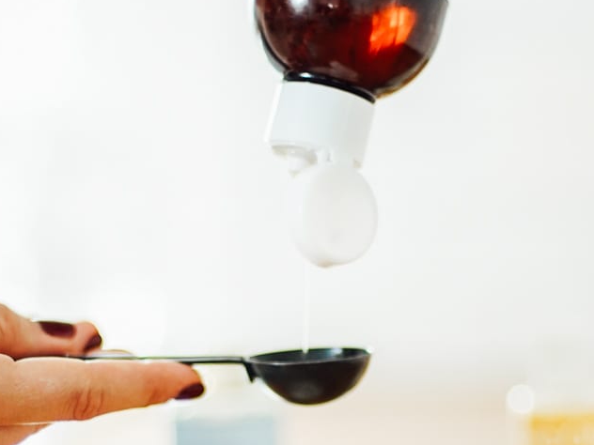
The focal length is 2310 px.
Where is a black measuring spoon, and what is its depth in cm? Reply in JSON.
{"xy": [276, 369], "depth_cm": 71.0}
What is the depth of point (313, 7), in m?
0.696
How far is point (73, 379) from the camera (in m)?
0.682
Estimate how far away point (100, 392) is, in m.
0.685
